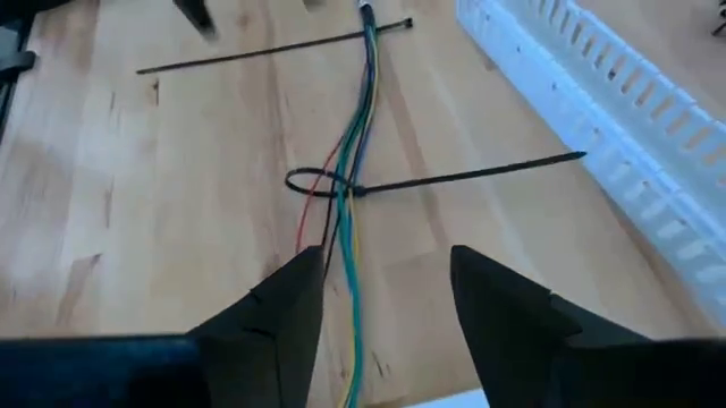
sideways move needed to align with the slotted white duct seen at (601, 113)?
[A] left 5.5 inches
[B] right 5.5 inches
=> B
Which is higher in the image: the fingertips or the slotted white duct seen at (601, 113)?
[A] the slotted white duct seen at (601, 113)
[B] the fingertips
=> A
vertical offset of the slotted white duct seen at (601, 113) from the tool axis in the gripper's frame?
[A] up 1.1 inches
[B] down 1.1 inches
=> A
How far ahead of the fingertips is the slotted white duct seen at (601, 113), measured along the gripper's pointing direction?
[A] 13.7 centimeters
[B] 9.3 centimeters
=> A
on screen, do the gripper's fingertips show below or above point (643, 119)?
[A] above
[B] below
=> B
